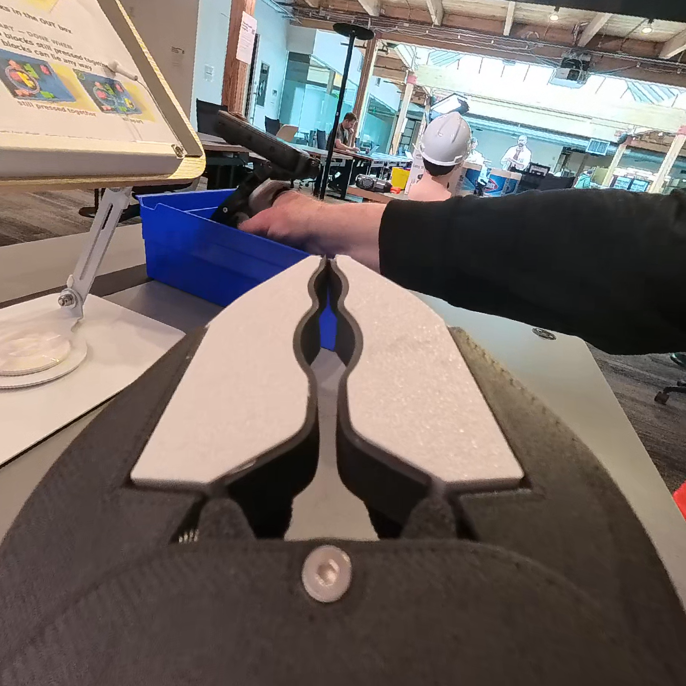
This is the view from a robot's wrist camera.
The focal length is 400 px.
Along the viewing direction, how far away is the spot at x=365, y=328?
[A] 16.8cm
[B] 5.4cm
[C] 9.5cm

C

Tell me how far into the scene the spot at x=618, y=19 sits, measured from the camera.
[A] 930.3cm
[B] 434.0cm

B

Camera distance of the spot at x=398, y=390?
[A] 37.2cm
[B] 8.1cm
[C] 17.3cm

B

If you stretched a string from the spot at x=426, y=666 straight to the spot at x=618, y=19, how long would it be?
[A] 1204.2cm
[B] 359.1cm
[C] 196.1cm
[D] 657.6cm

D

